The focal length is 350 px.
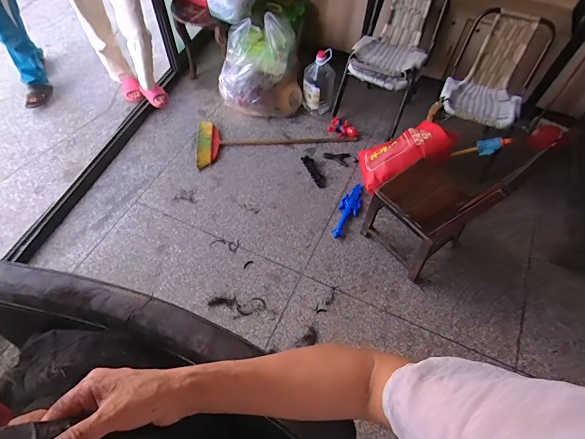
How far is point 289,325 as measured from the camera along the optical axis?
137.4 cm

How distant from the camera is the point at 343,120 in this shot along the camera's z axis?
1.956m

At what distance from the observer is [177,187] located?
173.5cm

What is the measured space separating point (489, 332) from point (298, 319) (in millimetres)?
799

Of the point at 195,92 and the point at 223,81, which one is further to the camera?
the point at 195,92

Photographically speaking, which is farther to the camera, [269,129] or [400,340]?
[269,129]

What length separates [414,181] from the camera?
1.514m

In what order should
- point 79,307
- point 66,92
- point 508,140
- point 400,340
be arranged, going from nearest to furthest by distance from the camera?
point 79,307, point 400,340, point 508,140, point 66,92

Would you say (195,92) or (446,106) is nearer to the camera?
(446,106)

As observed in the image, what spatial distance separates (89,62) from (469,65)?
223.4 cm

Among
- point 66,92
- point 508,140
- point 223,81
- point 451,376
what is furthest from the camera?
point 66,92

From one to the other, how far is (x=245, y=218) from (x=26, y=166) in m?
1.184

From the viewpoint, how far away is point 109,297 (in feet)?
1.614

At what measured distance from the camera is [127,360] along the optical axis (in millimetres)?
434

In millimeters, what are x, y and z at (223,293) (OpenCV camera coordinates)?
(-289, 316, 1436)

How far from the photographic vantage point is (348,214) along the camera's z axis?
1665 millimetres

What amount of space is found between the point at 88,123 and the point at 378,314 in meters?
1.854

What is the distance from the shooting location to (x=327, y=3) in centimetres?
197.2

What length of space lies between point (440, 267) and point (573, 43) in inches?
51.60

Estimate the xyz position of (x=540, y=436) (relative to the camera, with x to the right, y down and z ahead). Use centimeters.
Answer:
(14.7, 12.9, 20.1)

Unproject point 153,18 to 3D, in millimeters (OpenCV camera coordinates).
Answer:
(-775, -1117, 1971)

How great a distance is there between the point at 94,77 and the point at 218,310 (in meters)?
1.740

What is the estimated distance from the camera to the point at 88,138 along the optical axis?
1.904m
